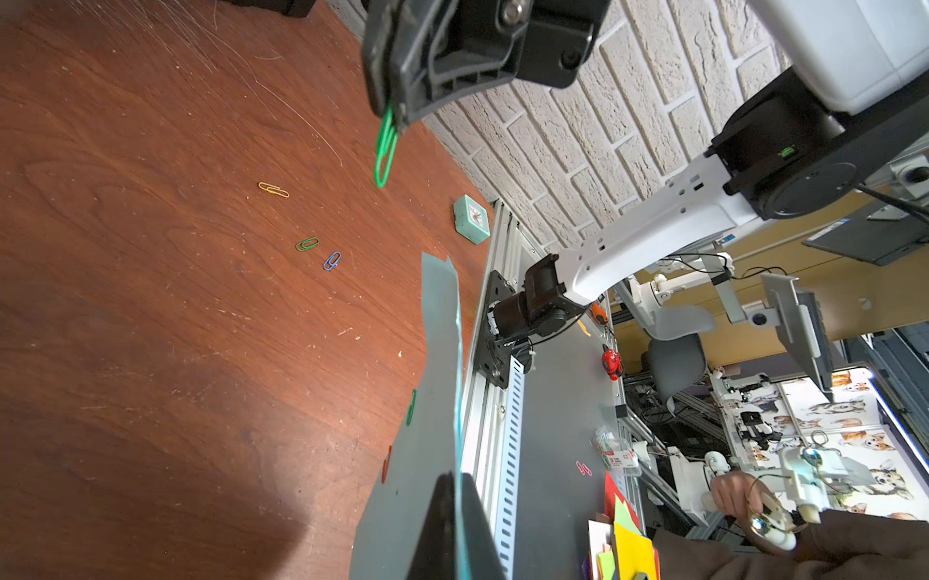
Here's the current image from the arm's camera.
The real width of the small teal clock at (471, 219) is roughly 8 centimeters.
